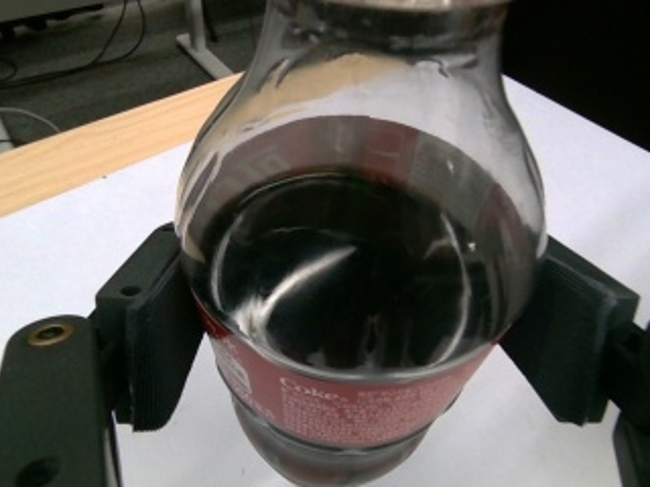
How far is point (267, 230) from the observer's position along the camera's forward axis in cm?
7.1

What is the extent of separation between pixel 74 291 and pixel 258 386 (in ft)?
0.711

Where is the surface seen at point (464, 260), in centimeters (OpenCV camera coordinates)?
(2.2, 0.3, 7.1)

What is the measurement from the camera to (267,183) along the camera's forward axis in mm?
71

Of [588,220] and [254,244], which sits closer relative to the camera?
[254,244]

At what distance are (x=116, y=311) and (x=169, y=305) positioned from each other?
1.0cm

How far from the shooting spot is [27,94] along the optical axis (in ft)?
4.475

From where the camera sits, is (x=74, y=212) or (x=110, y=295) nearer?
(x=110, y=295)

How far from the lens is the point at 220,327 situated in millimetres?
75

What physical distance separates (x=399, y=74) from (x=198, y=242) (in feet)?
0.141

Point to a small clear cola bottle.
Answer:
(360, 254)

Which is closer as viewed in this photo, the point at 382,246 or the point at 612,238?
the point at 382,246

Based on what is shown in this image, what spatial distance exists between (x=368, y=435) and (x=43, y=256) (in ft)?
0.838

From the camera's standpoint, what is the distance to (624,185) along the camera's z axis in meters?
0.365

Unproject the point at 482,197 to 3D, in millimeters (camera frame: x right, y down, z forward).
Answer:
(25, -7, 70)

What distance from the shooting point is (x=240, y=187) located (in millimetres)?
72

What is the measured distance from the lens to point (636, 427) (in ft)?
0.236

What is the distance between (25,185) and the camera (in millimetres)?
323
